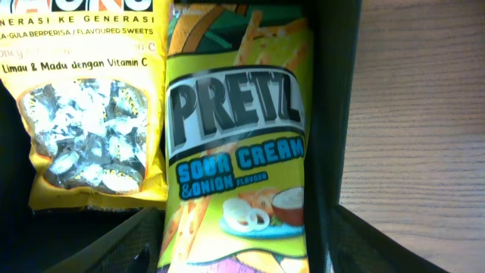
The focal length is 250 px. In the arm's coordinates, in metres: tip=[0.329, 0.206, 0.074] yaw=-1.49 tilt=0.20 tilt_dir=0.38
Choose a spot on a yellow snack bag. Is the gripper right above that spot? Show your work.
Yellow snack bag: at (83, 46)
Spot straight below the gripper: (242, 200)
Offset right in the image ≈ -0.089 m
Offset up in the image ≈ 0.072 m
Image right, in the arm's axes = (cos(yaw), sin(yaw)) = (cos(-1.49), sin(-1.49)) = (0.081, -0.997)
Image up, in the arm's axes = (-sin(yaw), cos(yaw)) = (0.997, 0.081)
Move = offset right × image right + offset up × image up = -0.089 × (0.081, -0.997) + 0.072 × (0.997, 0.081) = (0.065, 0.095) m
Goal = tip + move = (0.329, 0.206) + (0.065, 0.095) = (0.394, 0.301) m
Distance to move = √(0.065² + 0.095²) = 0.115 m
Lined up (within 0.02 m)? 0.115 ≥ 0.02, so no
